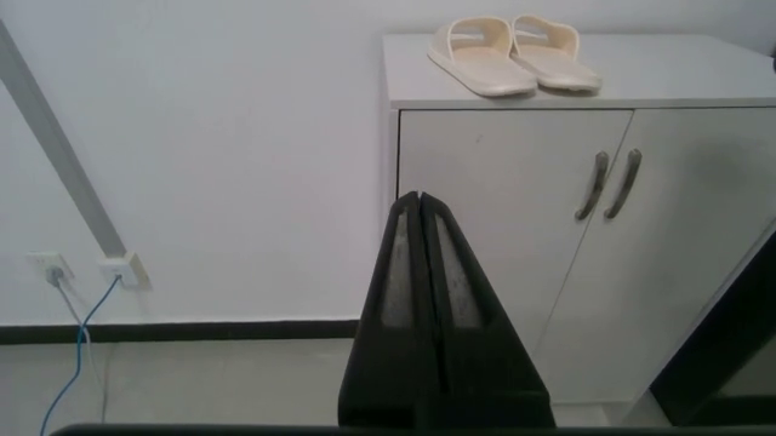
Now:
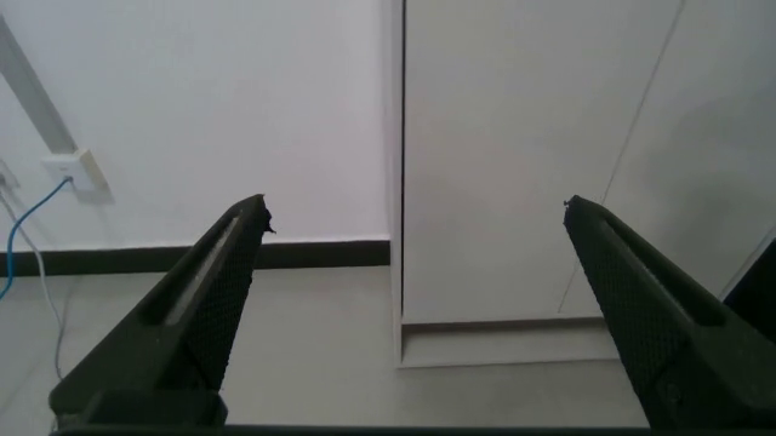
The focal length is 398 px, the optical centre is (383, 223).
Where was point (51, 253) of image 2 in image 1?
[94, 326]
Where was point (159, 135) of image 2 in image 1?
[195, 246]
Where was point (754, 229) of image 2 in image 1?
[642, 353]
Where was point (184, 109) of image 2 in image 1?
[218, 229]
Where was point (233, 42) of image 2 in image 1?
[262, 188]
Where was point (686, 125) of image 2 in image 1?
[589, 302]
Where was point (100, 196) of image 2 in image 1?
[141, 286]
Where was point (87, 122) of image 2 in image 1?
[138, 236]
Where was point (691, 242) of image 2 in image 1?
[599, 361]
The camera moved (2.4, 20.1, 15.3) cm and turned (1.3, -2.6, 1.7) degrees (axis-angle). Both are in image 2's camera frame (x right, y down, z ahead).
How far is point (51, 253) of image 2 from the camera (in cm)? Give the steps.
Same point in image 1: (94, 326)
Lens distortion: small
With the camera's turn undone = (94, 326) rotated by (-1.3, 2.6, -1.7) degrees = (122, 340)
Parallax in y = 340 - 253 = 87 px
Pixels from centre = 340 - 223 = 117 px
Depth = (focal length * move down - pixels from centre * move ahead) / parallax = (398 * 20.1 - 117 * 15.3) / 87 = (7999.8 - 1790.1) / 87 = 6209.7 / 87 = 71.4 cm
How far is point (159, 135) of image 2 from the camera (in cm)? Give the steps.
Same point in image 1: (195, 246)
Lens distortion: small
With the camera's turn undone = (195, 246) rotated by (-1.3, 2.6, -1.7) degrees = (217, 260)
Parallax in y = 260 - 135 = 125 px
Pixels from centre = 260 - 223 = 37 px
Depth = (focal length * move down - pixels from centre * move ahead) / parallax = (398 * 20.1 - 37 * 15.3) / 125 = (7999.8 - 566.1) / 125 = 7433.7 / 125 = 59.5 cm
